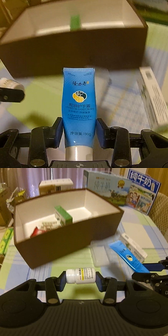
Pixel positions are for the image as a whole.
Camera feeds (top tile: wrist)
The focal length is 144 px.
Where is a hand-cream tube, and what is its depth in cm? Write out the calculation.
Position in the image: (79, 100)
Endpoints: (62, 114), (96, 114)
Span in the image = 96 - 62 = 34 px
Actual span ≈ 3.5 cm
Depth = focal length × actual span / span in the image = 144 × 3.5 / 34 = 14.8 cm
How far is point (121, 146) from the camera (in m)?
0.073
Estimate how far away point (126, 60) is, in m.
0.305
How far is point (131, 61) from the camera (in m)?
0.305
